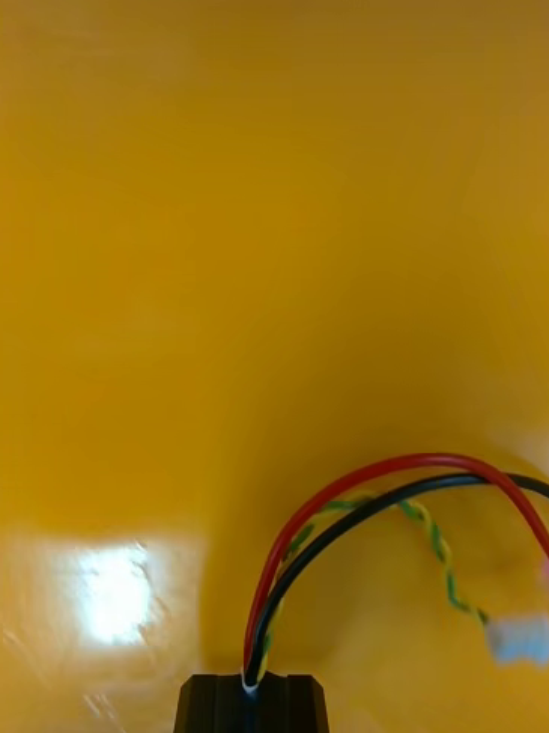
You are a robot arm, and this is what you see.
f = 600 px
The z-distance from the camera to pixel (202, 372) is 8.5 centimeters.
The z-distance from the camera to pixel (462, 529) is 9.8 centimeters.
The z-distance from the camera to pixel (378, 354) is 8.6 centimeters.
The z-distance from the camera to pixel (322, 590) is 10.1 centimeters.
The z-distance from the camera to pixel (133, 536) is 9.4 centimeters.
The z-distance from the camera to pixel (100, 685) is 10.6 centimeters.
